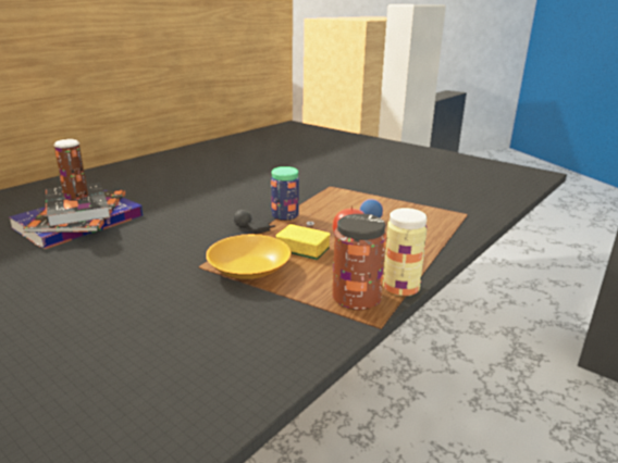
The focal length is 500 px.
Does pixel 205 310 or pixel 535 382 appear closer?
pixel 205 310

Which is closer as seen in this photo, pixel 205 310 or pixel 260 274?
pixel 205 310

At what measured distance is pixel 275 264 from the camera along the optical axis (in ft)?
3.25

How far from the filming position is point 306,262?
3.347ft

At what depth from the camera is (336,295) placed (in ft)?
2.86

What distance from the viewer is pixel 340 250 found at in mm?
831

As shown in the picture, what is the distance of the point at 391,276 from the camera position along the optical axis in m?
0.90

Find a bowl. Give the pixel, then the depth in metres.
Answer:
[248,255], 1.032 metres

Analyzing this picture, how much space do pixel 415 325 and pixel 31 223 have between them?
66.39 inches

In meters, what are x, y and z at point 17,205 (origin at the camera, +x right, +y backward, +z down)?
(-0.757, -1.278, -0.066)

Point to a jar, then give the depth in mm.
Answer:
(405,251), 866 mm

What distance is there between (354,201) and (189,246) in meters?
0.47

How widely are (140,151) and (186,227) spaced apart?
0.66 meters

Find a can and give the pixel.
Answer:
(71, 170)

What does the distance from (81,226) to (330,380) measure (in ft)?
2.22

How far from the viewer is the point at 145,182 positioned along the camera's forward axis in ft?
4.80

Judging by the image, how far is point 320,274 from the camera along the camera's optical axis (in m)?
0.98

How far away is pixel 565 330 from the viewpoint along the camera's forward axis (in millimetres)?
2273

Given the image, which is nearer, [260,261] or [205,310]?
[205,310]

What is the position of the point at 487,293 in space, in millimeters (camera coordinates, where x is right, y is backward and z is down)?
(908, -2547, 318)
